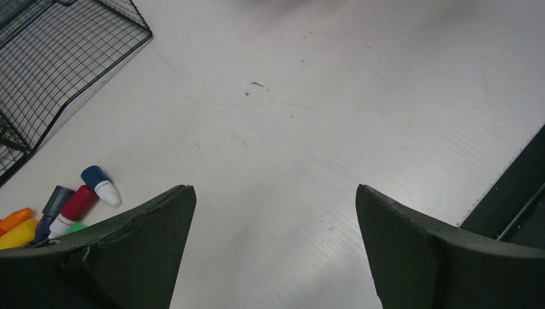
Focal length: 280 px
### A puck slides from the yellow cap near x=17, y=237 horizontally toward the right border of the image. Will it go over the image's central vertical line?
Yes

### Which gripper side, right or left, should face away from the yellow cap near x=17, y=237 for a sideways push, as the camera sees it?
Right

